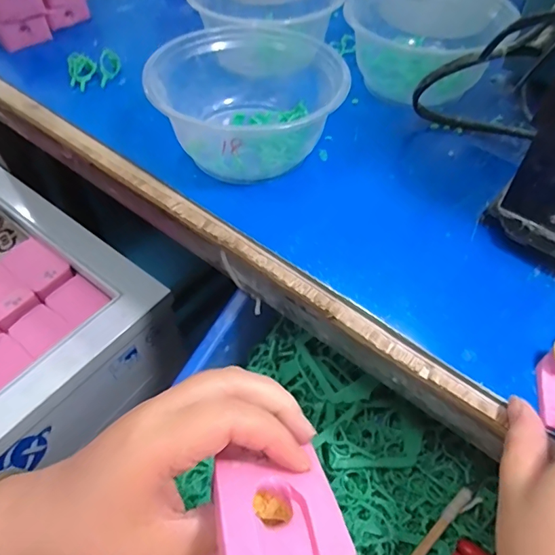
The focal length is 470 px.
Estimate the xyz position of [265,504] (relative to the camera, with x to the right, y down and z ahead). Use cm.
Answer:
(-0.5, 9.8, 20.2)

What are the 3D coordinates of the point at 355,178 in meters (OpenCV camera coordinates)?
(0.057, -0.072, 0.342)

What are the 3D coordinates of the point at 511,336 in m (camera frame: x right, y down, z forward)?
(0.130, 0.033, 0.260)

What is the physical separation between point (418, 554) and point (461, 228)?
21.2 cm

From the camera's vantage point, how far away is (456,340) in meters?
0.257

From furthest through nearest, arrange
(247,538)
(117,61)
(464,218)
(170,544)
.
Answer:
(117,61), (464,218), (170,544), (247,538)

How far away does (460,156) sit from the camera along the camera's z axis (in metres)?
0.354

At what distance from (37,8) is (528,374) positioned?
513 millimetres

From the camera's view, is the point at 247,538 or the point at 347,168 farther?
the point at 347,168

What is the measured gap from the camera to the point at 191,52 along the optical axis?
0.343m

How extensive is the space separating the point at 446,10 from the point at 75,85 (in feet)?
1.123

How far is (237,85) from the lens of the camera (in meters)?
0.379

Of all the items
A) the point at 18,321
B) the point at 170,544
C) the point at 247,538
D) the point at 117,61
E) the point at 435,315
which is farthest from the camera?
the point at 18,321

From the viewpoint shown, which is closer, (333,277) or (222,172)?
(333,277)

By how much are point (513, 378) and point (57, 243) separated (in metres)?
0.477

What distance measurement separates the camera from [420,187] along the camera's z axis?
33.9 cm

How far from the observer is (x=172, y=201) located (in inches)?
12.88

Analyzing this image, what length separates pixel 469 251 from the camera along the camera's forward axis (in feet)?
0.978

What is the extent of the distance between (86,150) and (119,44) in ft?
0.608

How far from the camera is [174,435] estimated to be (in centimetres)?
18.6

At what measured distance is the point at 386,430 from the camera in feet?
1.152

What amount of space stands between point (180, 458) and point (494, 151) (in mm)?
314

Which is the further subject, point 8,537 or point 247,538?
point 8,537
